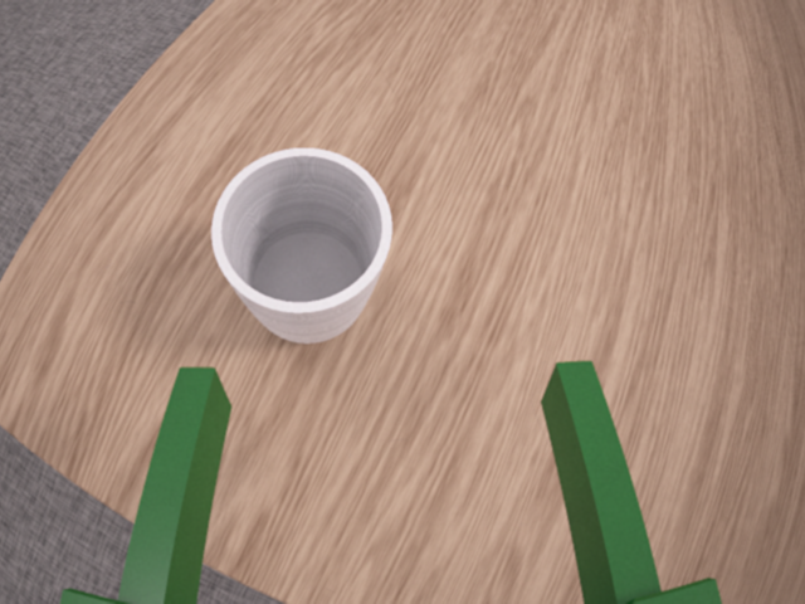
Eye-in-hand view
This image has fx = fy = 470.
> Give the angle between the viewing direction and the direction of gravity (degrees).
18°.
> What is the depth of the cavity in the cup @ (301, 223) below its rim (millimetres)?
74mm.
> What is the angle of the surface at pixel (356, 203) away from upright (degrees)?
1°.
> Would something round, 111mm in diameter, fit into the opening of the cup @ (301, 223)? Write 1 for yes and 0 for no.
0
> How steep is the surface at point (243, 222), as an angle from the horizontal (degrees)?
89°.
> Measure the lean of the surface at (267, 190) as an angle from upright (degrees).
1°.
